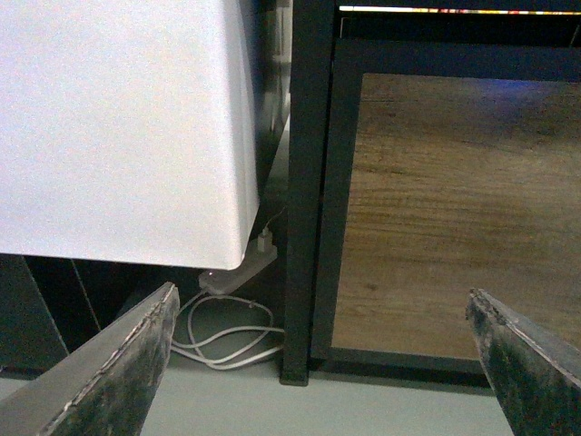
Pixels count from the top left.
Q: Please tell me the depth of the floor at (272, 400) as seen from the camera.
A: 66.8 centimeters
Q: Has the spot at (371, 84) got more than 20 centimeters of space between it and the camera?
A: yes
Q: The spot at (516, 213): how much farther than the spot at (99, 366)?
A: 37.6 centimeters
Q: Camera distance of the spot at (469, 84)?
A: 37.3 centimeters
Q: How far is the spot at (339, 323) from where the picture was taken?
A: 58.3 centimeters
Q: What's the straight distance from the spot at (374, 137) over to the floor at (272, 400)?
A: 51.3 centimeters
